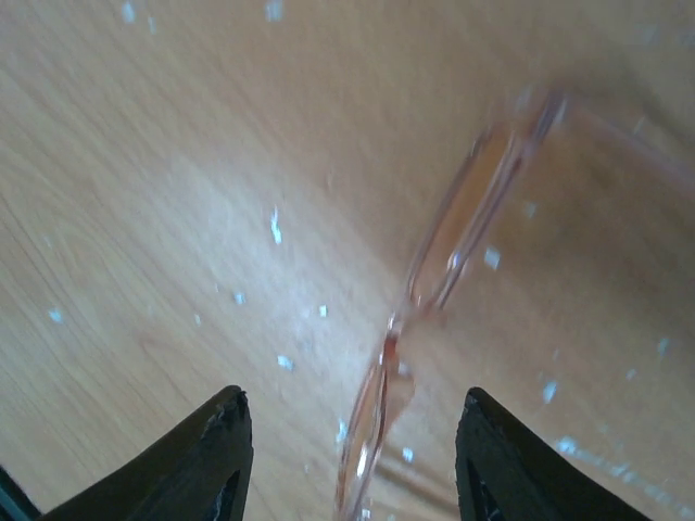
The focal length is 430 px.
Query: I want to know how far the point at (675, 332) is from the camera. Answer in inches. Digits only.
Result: 4.9
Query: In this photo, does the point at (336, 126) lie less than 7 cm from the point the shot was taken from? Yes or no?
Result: no
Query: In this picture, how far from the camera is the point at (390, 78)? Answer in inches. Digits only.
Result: 5.0
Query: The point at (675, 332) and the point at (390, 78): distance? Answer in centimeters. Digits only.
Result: 11.4
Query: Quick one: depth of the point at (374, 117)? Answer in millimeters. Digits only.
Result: 132
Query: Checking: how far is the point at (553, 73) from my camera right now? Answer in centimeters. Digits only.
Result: 11.7
